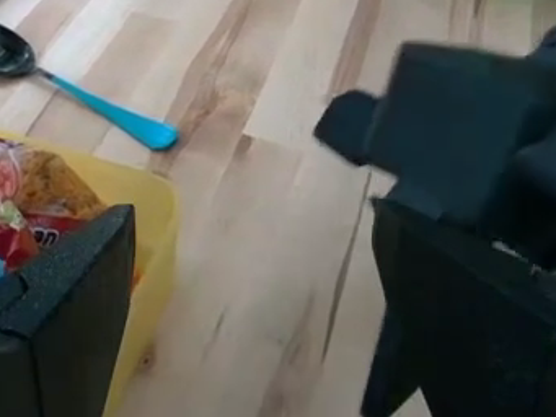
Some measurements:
Give the horizontal offset in the image from the fingertips to the blue-handled spoon seen at (59, 80). Give it in cm. Count right as positive.

-12.2

Please tell me the depth of the blue-handled spoon seen at (59, 80) as seen from the camera. Give it in cm.

39.5

